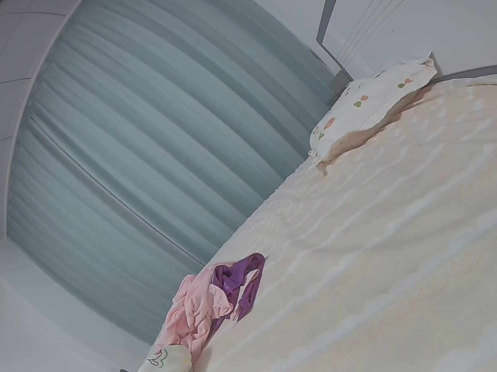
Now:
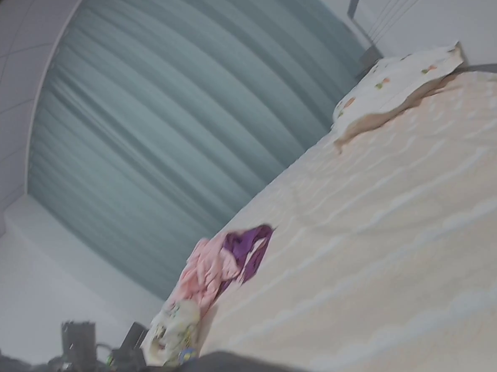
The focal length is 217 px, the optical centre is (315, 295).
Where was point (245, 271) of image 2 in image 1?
[239, 306]
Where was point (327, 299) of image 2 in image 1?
[355, 328]
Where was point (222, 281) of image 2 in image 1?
[214, 320]
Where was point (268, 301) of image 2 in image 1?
[274, 339]
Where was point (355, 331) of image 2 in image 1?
[407, 363]
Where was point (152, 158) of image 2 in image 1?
[130, 198]
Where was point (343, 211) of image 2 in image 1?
[346, 228]
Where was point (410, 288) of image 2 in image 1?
[465, 299]
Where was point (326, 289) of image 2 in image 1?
[351, 316]
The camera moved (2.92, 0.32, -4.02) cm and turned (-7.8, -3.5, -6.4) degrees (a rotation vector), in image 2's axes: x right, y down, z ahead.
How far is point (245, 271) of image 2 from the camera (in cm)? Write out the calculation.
Same point in image 1: (239, 306)
Lens distortion: small
Corrected for the turn = (239, 306) rotated by (7.8, 3.5, 6.4) degrees = (254, 269)
Disparity in x = 254 − 245 = 9 px, too small to triangulate
Estimated depth ≈ 42.0 cm
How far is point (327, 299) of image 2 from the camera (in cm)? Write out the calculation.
Same point in image 1: (355, 328)
Lens distortion: small
Corrected for the turn = (355, 328) rotated by (7.8, 3.5, 6.4) degrees = (366, 303)
Disparity in x = 366 − 327 = 39 px
Pixels from centre = 366 − 315 = 51 px
Depth = (focal length × move right − pixels from centre × move ahead) ÷ disparity = (217 × 2.92 − 51 × (-4.02)) ÷ 39 = (633.64 − (-205.02)) ÷ 39 = 838.66 ÷ 39 = 21.5 cm
